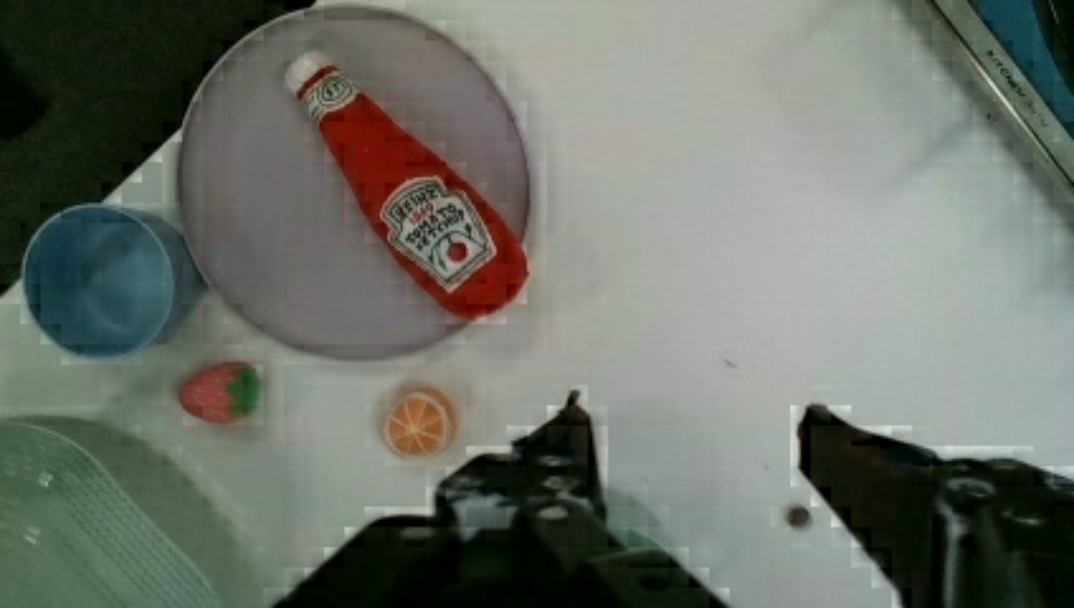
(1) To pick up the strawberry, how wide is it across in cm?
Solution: Approximately 5.3 centimeters
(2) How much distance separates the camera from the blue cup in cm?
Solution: Approximately 54.5 centimeters
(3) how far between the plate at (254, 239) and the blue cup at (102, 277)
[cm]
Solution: Approximately 10.5 centimeters
